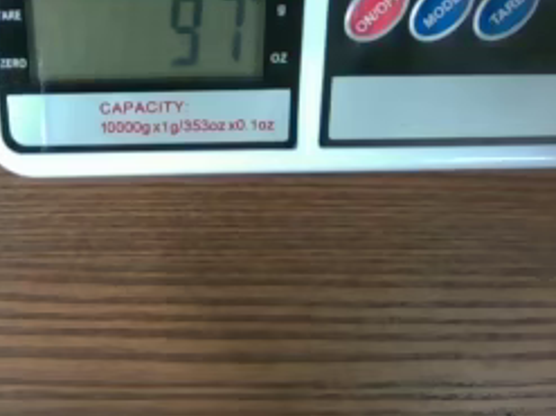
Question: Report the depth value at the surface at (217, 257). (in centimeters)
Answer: Around 19.5 centimetres.

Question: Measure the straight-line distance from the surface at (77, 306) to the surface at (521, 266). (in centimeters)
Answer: I get 12.1 centimetres.

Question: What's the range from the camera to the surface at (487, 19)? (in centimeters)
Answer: I'd say 16.8 centimetres.

